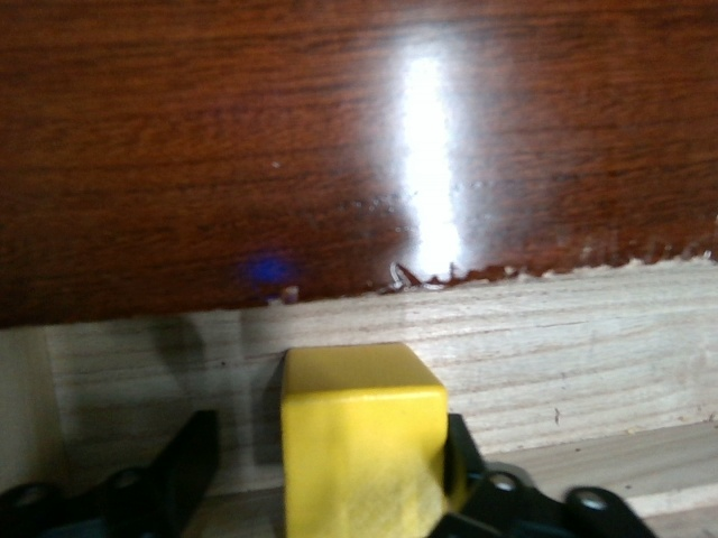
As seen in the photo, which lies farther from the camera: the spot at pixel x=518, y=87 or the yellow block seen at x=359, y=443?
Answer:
the yellow block seen at x=359, y=443
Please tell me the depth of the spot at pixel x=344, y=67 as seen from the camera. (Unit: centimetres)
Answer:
7.7 cm
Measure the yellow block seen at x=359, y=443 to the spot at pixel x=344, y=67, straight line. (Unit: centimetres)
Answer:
10.0 cm
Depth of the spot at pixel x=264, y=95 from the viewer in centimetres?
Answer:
7.5 cm
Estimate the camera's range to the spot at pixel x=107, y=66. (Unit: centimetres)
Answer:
7.2 cm
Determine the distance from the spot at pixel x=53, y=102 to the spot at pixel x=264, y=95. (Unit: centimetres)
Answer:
3.5 cm
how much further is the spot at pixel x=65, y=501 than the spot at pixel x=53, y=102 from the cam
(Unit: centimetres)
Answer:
3.5 cm
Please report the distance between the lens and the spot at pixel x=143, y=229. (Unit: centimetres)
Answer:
7.5 cm
